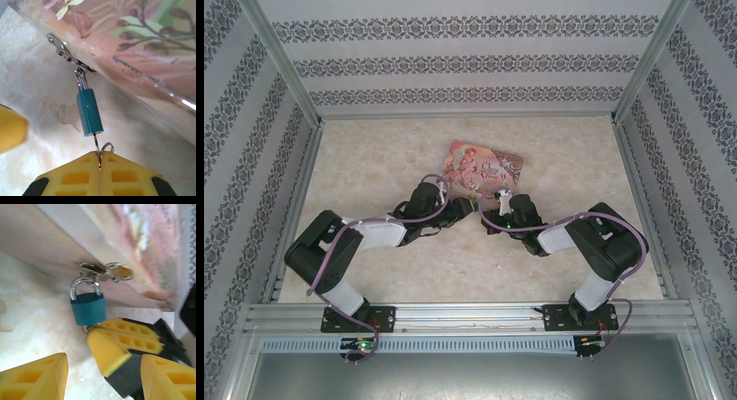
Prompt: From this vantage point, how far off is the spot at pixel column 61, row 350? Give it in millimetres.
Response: 159mm.

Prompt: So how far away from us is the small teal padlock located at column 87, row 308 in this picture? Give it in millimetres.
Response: 116mm.

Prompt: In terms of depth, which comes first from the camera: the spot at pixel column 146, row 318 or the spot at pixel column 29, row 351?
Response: The spot at pixel column 29, row 351.

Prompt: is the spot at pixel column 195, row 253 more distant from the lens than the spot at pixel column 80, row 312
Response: Yes.

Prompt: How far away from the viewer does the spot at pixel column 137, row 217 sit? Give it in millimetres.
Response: 94mm.

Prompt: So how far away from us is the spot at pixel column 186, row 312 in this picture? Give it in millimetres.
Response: 153mm.

